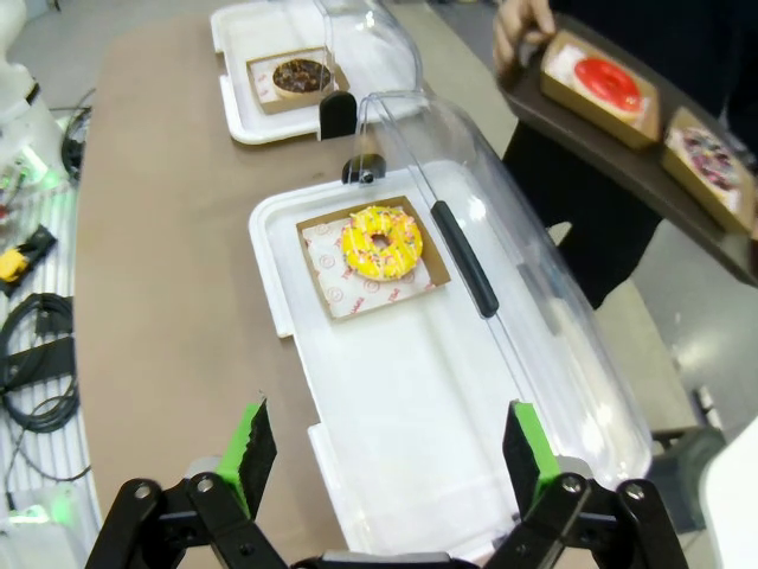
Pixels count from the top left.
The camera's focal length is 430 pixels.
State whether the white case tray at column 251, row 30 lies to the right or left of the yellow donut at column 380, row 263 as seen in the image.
left
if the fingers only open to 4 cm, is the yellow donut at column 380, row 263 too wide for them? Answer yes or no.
yes
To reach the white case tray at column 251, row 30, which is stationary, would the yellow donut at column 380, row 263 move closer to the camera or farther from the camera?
farther
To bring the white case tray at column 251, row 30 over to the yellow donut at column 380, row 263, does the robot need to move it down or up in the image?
down
